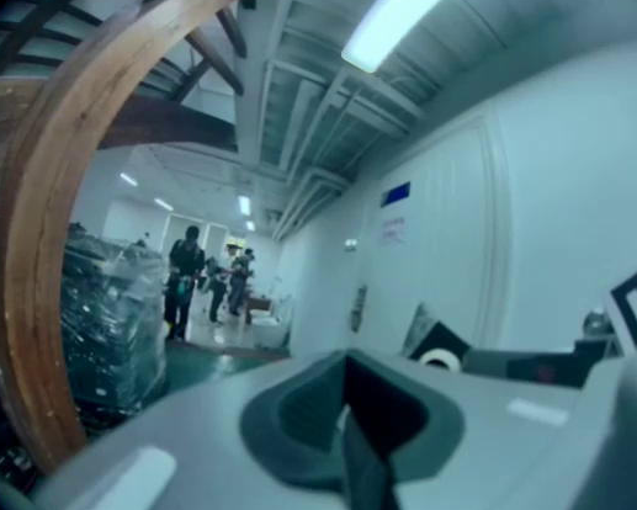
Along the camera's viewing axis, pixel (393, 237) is 1.08 m out.
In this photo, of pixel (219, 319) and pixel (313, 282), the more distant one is pixel (219, 319).
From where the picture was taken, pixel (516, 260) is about 0.41 m away.
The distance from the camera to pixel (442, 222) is 0.75 m.
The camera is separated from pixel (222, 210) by 4.42 m.
